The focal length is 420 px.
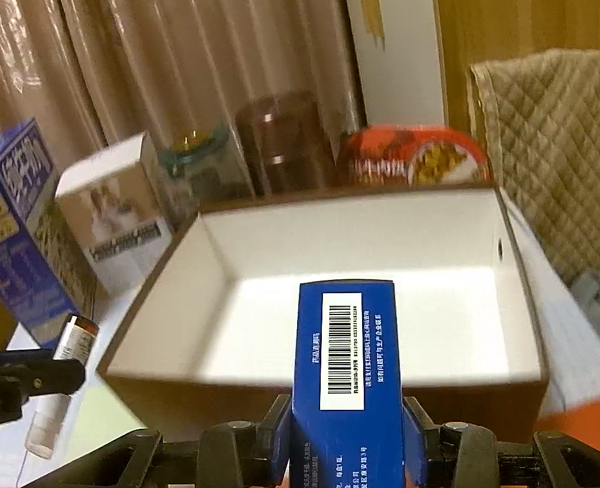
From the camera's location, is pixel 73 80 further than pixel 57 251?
Yes

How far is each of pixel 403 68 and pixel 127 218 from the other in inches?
22.66

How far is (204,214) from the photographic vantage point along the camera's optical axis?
1.645ft

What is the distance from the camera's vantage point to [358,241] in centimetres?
47.7

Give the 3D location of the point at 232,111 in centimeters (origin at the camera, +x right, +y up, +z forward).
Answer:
(-23.0, 44.4, 138.2)

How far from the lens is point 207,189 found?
1.807ft

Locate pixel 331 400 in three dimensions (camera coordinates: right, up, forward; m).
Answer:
(0.009, -0.046, 0.120)

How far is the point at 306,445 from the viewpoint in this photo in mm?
111

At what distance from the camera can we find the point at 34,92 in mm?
1265

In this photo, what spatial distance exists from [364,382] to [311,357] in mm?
19

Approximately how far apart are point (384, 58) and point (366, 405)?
37.39 inches

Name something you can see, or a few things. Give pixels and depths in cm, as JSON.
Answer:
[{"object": "blue carton", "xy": [347, 366], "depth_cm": 12.8}]

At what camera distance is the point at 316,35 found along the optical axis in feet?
4.331

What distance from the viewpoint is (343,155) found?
22.66 inches

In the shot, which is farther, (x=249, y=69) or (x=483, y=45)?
(x=249, y=69)

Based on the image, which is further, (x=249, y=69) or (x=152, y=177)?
(x=249, y=69)

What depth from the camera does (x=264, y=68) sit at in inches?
51.24

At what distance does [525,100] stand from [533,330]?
0.431 metres
